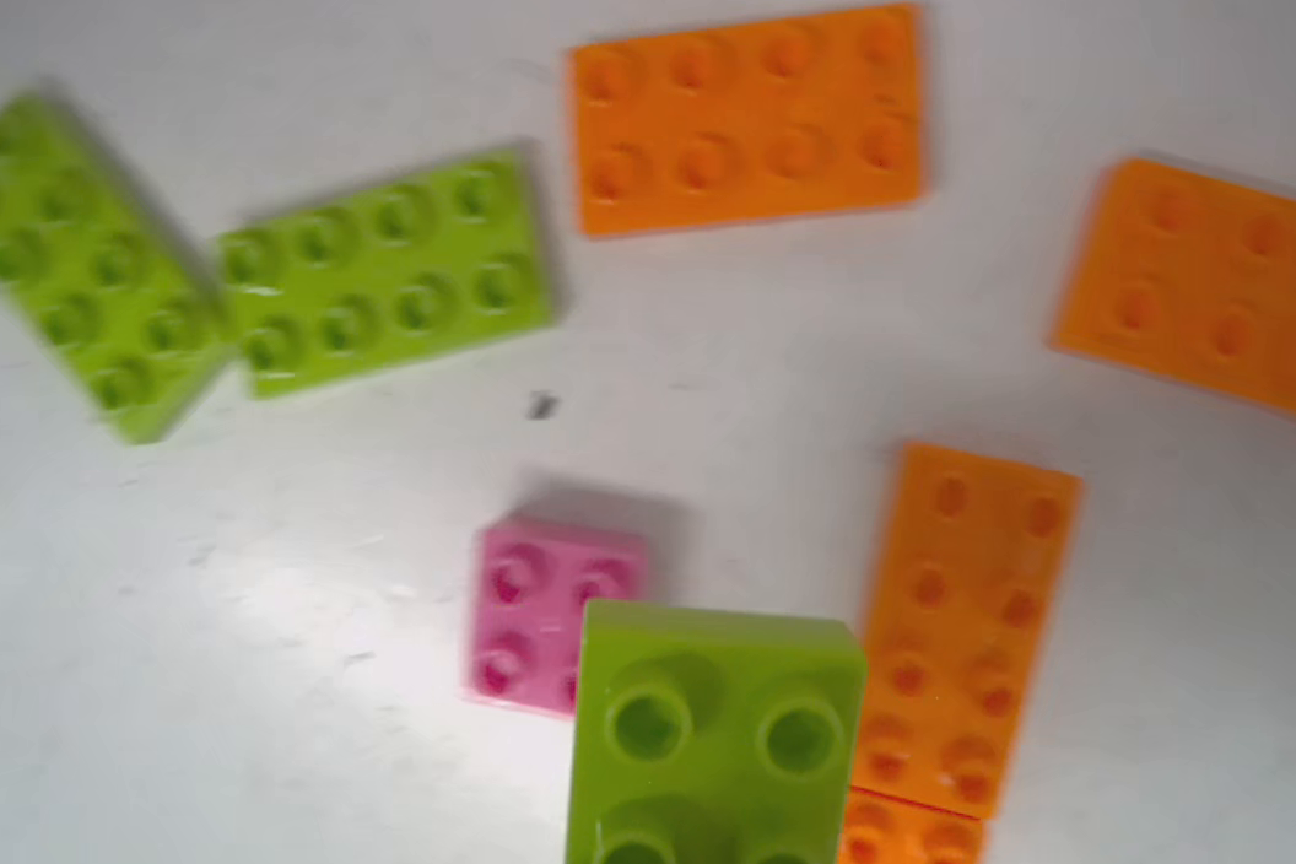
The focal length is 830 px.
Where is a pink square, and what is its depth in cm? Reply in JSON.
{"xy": [547, 566], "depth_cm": 15.2}
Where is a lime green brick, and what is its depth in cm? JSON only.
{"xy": [400, 274], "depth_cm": 15.7}
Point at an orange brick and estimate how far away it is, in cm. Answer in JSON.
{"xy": [1291, 304], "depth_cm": 14.1}
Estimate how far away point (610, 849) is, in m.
0.09
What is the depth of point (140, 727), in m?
0.18
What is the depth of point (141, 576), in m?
0.18
